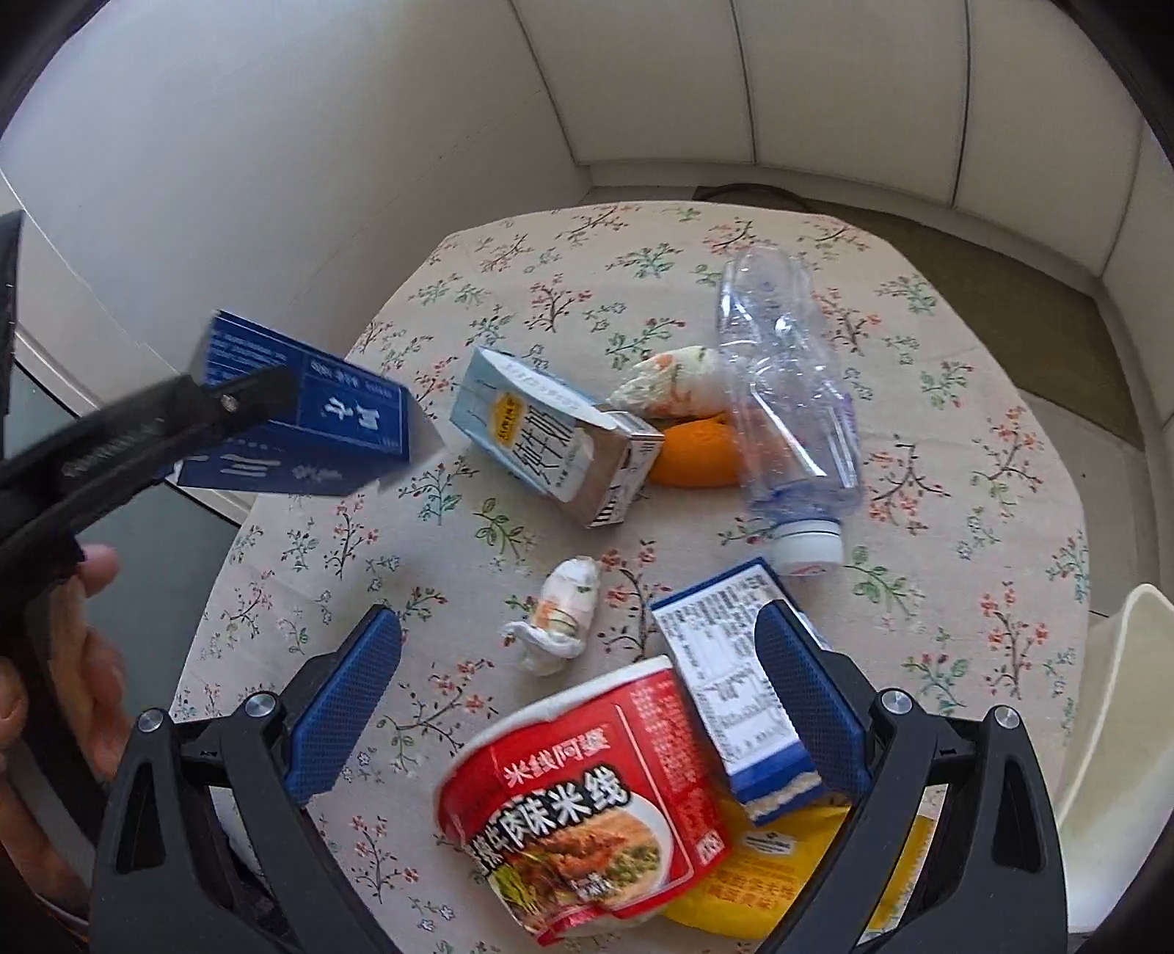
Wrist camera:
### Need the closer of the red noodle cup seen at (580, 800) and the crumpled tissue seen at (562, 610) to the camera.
red noodle cup

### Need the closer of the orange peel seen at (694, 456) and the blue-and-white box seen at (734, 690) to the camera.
blue-and-white box

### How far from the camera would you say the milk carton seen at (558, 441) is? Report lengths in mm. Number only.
215

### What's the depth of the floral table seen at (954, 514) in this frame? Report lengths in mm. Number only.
176

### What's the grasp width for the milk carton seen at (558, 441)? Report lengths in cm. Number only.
5.3

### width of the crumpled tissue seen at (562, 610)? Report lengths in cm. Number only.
2.9

